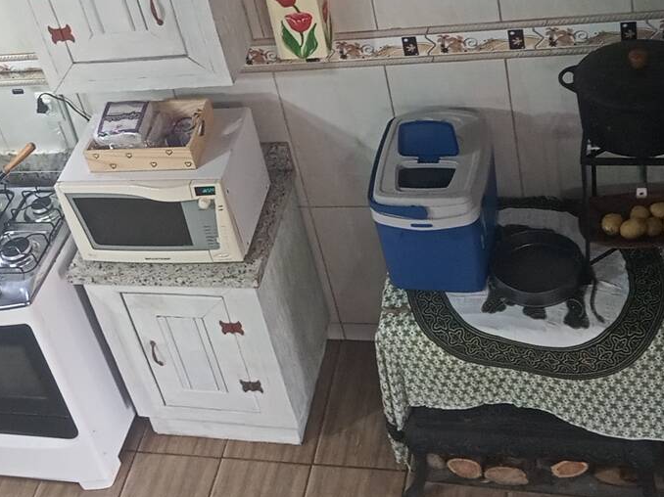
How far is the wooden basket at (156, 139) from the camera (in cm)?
396.7
